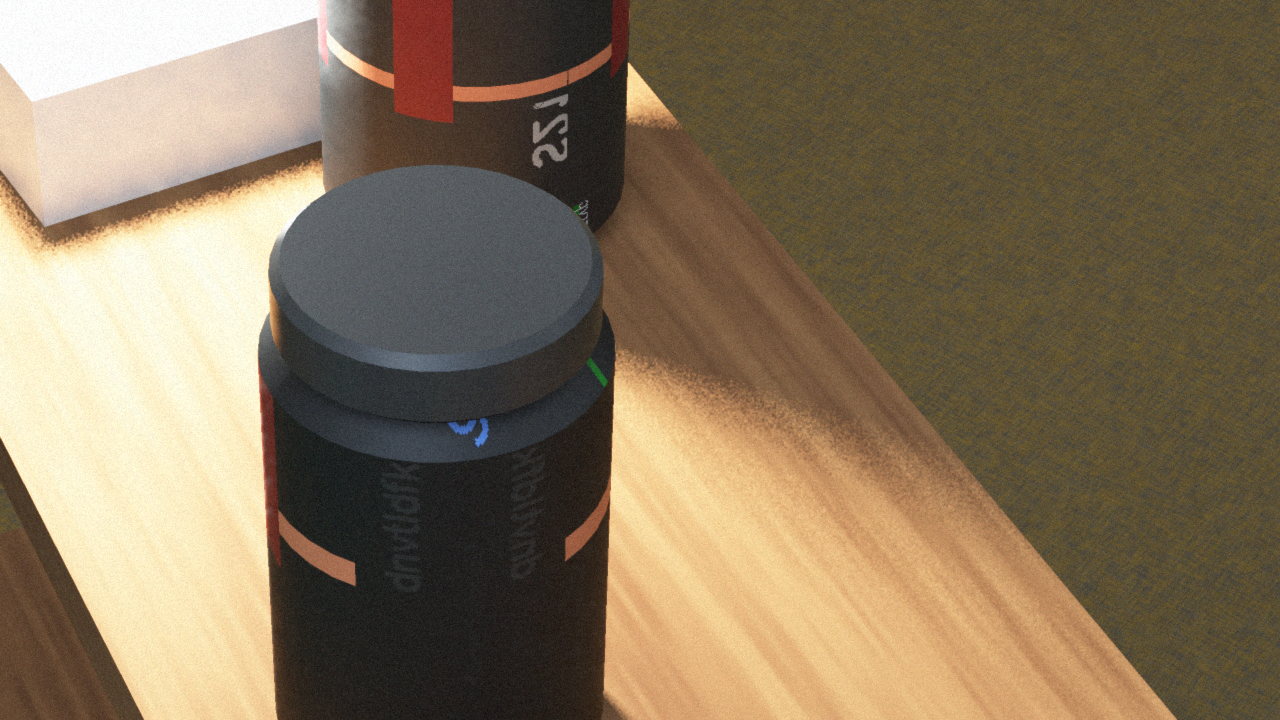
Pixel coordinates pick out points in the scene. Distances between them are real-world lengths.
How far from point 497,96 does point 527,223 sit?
143 millimetres

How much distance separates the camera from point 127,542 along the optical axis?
693mm

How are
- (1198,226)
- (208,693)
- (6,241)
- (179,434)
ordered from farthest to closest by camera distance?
(1198,226) → (6,241) → (179,434) → (208,693)

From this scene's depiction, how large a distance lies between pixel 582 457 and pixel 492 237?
0.04 meters

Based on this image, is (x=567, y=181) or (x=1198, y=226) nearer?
(x=567, y=181)

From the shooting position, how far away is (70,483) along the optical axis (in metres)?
0.71

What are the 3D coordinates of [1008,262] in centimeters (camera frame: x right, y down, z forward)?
(30.3, -8.0, 274.6)

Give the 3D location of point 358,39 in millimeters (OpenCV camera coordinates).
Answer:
(-62, -70, 732)

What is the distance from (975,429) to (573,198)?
184.3cm

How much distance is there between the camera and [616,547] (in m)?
0.70

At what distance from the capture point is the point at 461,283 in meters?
0.58

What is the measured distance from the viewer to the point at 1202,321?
2.69 metres

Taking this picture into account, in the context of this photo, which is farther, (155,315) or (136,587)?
(155,315)

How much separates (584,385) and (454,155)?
0.543 ft

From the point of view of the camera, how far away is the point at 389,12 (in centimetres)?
72.1

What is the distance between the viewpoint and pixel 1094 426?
2586 mm

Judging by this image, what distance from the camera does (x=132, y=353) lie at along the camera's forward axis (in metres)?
0.74
